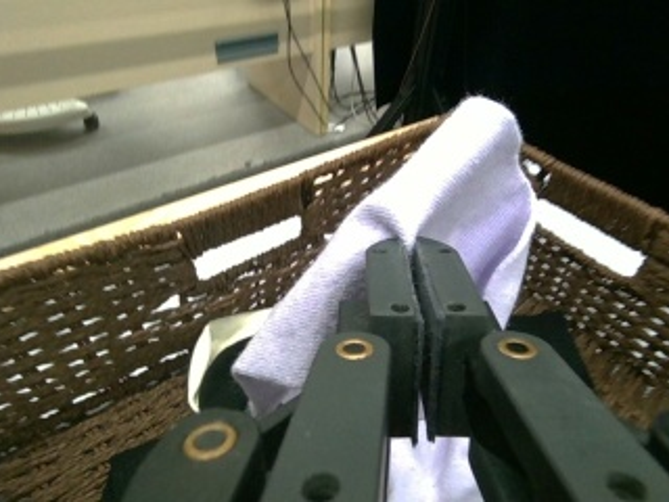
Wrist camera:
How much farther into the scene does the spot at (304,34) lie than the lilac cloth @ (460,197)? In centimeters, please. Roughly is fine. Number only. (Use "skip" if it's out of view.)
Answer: 144
